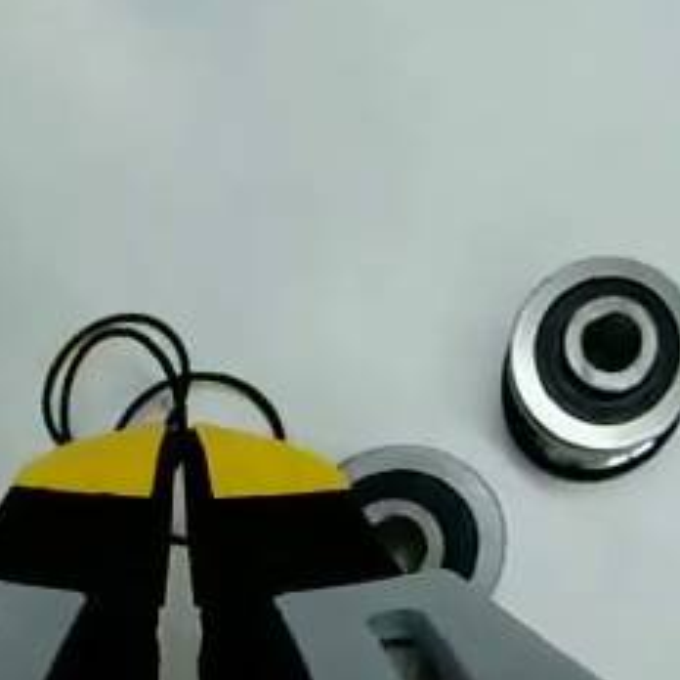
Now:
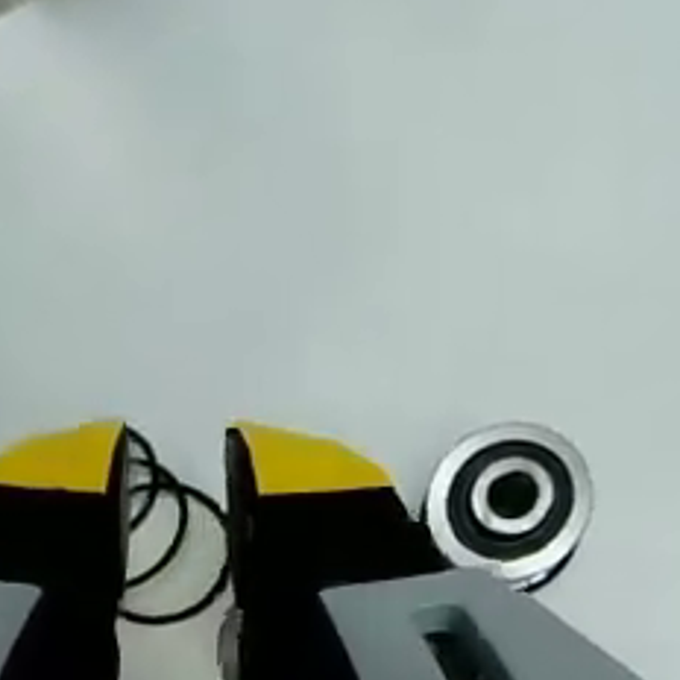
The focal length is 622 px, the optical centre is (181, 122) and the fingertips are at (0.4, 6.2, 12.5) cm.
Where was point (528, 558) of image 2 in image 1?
[638, 421]
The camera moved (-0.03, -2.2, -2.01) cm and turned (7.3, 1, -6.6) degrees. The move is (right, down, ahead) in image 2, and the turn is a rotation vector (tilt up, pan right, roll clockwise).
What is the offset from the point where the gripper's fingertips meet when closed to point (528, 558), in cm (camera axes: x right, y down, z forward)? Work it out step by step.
Same point in image 1: (638, 421)
Lens distortion: large, but it mostly cancels out here
Without the rotation = (638, 421) rotated by (-7.3, -1, 6.6) degrees = (612, 576)
Shift in x = 612 − 528 = 84 px
Pixels from centre = 612 − 181 = 431 px
Depth = (focal length × move right − pixels from centre × move ahead) ÷ shift = (622 × (-0.03) − 431 × (-2.01)) ÷ 84 = (-18.66 − (-866.31)) ÷ 84 = 847.65 ÷ 84 = 10.1 cm
Right of the camera ≈ 8.1 cm
Down from the camera ≈ 10.1 cm
From the fingertips = (right, down, depth) − fingertips = (8.1, 10.1, 10.1) − (0.4, 6.2, 12.5) = (7.7, 3.9, -2.4) cm
Between the fingers? no
